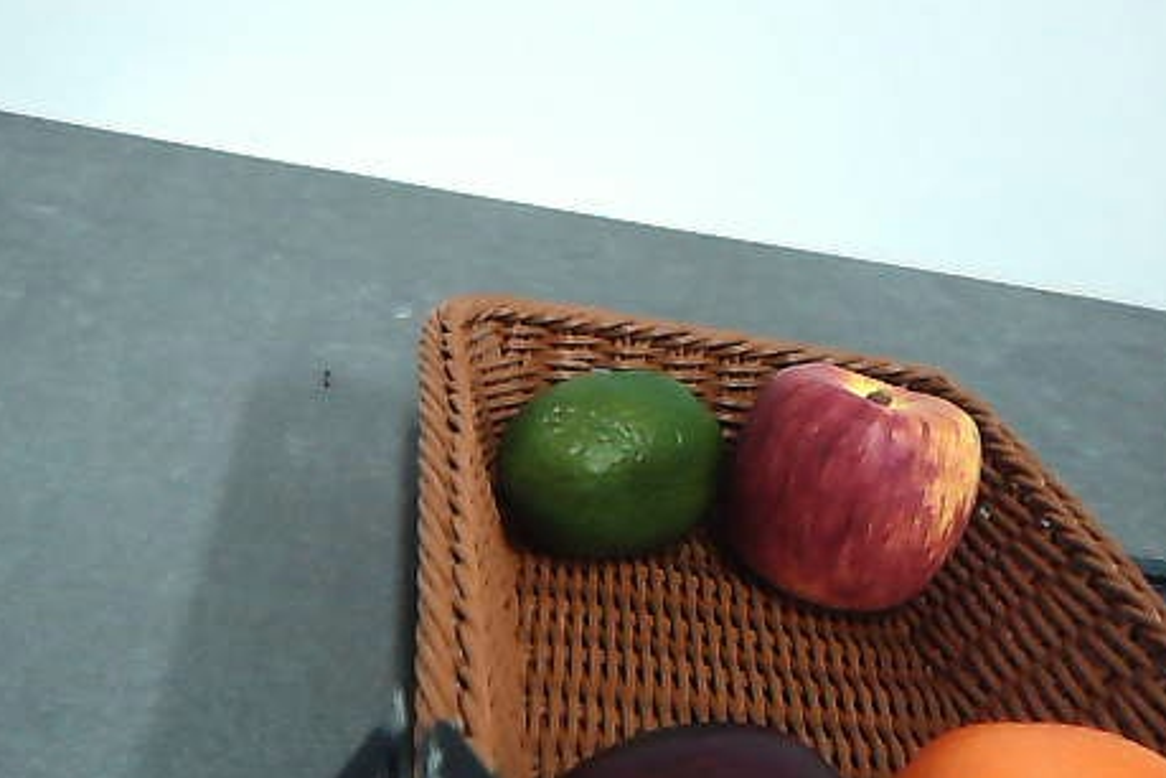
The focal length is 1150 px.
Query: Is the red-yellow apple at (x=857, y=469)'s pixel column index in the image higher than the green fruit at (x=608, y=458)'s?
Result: yes
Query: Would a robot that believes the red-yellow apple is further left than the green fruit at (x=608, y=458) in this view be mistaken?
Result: yes
